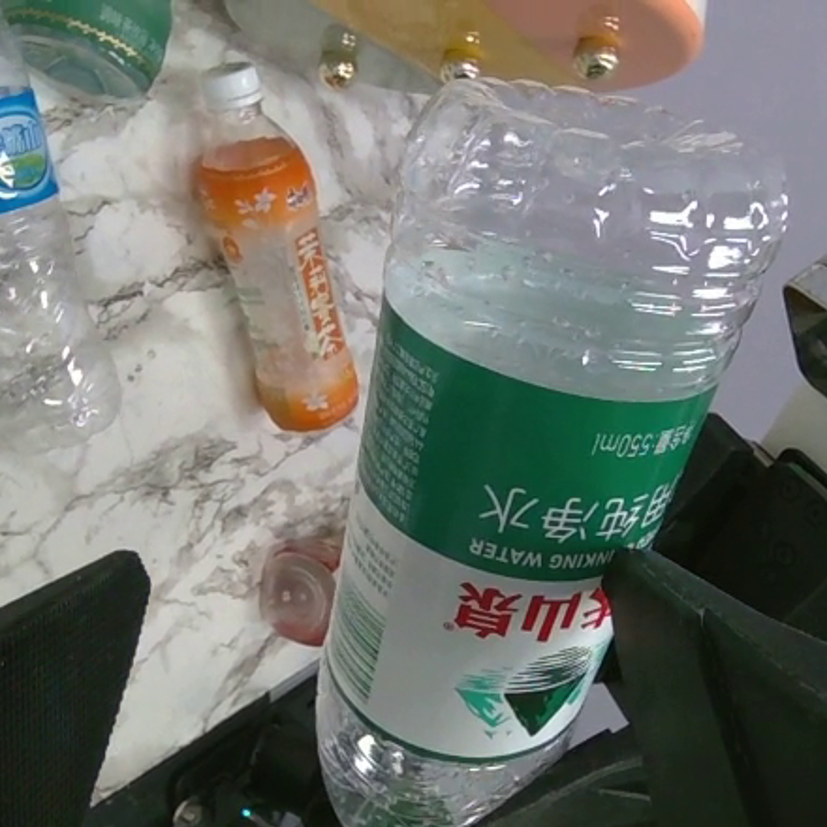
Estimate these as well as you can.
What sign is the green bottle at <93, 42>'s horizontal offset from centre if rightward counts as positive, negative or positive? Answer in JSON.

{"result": "negative"}

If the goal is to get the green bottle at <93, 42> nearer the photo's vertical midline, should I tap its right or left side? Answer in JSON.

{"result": "left"}

